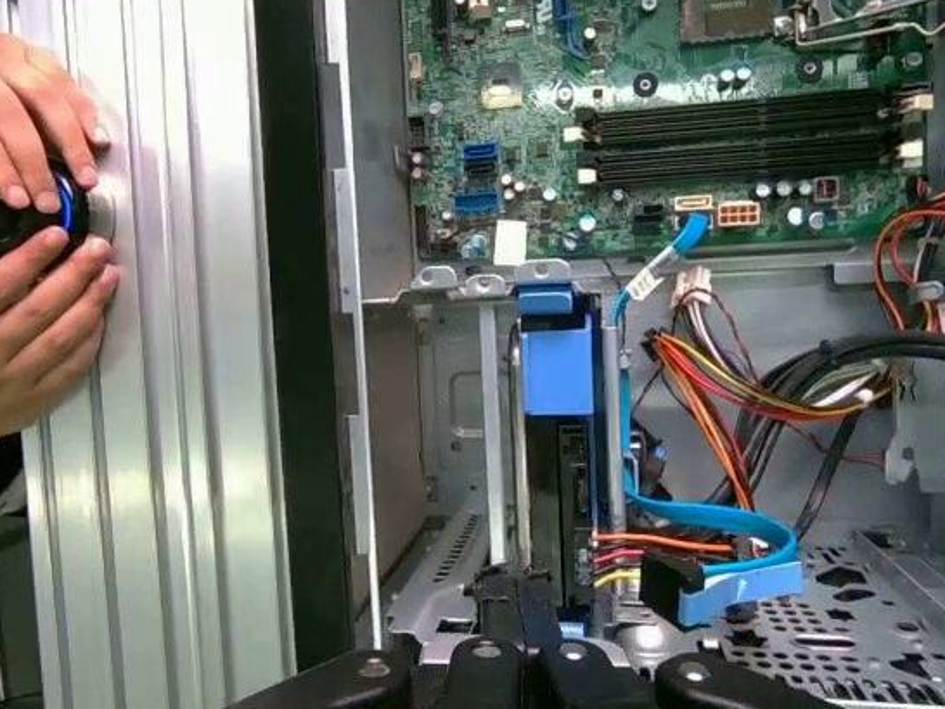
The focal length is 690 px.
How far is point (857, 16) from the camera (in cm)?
30.6
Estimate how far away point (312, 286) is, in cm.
21.2
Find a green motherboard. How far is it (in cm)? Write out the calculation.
Location: (611, 82)
Edge pixels: (409, 91), (918, 91)
Apparent size = 918 - 409 = 509 px
Actual size: about 24.1 cm
Distance = focal length * actual size / apparent size = 690 * 24.1 / 509 = 32.7 cm
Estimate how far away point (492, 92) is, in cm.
35.4
